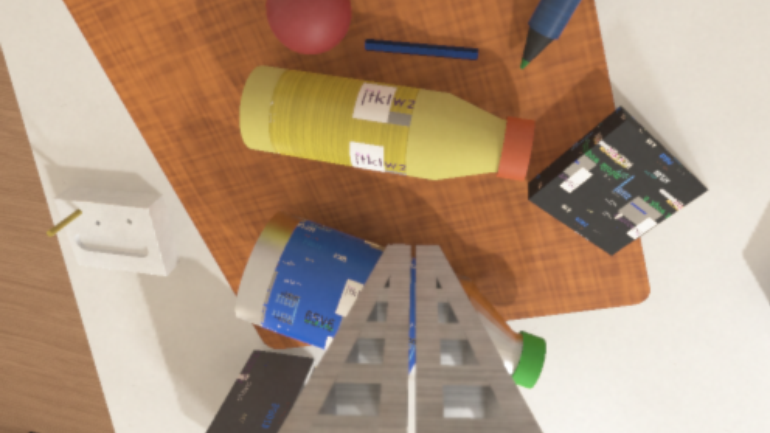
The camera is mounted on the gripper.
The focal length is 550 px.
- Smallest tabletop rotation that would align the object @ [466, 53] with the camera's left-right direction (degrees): 1
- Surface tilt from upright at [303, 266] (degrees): 35
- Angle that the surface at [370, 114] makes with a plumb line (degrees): 51
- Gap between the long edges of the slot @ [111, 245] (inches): 0.6
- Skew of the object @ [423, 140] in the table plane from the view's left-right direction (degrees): 4
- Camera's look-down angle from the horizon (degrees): 55
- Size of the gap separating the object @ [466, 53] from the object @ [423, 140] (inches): 0.6
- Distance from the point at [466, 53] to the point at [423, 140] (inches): 2.0
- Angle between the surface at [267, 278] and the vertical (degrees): 57
